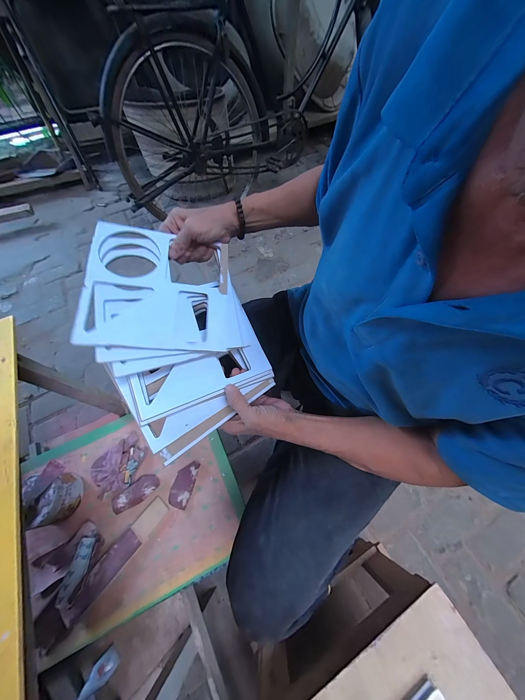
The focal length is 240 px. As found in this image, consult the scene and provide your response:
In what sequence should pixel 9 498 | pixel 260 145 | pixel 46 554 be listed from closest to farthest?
pixel 9 498, pixel 46 554, pixel 260 145

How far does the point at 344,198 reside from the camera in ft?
0.795

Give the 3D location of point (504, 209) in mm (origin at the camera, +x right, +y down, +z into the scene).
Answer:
(132, -77, 130)

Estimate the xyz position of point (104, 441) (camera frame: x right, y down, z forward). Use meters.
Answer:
(-0.419, 0.243, 0.630)

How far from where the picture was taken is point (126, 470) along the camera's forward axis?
1.869 ft

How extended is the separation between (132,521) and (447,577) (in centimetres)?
83.2

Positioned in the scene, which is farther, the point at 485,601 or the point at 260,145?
the point at 260,145

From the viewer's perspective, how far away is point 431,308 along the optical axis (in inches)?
6.74

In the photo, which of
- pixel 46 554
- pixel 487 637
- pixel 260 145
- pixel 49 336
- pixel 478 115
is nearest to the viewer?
pixel 478 115

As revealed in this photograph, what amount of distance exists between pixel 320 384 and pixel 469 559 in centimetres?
74.1

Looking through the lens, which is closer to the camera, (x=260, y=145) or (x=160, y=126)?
(x=160, y=126)

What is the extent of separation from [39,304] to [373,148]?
1523mm

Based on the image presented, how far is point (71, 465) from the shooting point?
60.0cm

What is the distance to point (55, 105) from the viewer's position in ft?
4.427

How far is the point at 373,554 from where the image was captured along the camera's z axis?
0.562 meters

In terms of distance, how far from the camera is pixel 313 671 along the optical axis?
35.0 cm

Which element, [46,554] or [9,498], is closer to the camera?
[9,498]

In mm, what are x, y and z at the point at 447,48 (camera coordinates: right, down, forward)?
(93, -152, 120)

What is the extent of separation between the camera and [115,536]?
0.527 metres

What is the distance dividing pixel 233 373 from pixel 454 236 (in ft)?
0.991

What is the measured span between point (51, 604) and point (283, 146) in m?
1.895

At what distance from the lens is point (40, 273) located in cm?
126.1

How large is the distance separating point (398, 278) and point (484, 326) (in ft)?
0.220
